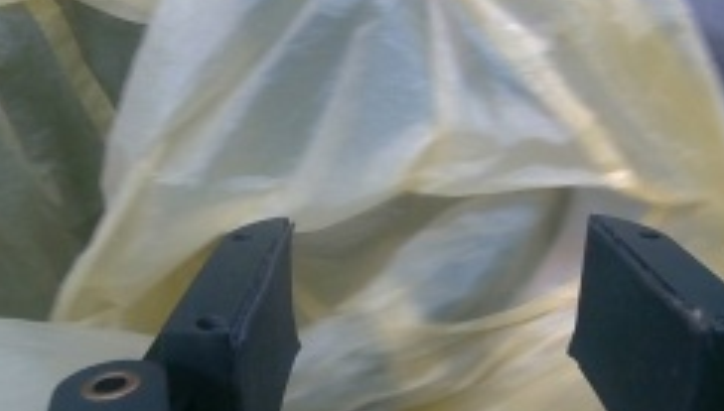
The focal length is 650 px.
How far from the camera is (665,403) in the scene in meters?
0.080

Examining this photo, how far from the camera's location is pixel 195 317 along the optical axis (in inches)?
3.09

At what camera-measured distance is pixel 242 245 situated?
10.4 centimetres

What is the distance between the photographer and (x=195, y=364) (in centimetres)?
7.5

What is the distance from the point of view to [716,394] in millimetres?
74

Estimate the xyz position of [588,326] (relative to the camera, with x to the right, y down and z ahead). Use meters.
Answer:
(0.039, 0.021, 0.110)

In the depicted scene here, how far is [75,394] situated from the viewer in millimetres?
67

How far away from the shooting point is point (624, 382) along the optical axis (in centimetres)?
9.1

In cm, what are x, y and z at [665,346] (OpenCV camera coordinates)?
(3.8, 1.8, 8.0)

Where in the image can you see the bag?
(373, 55)

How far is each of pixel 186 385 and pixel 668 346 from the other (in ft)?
0.194

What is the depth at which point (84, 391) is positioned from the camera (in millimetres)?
67
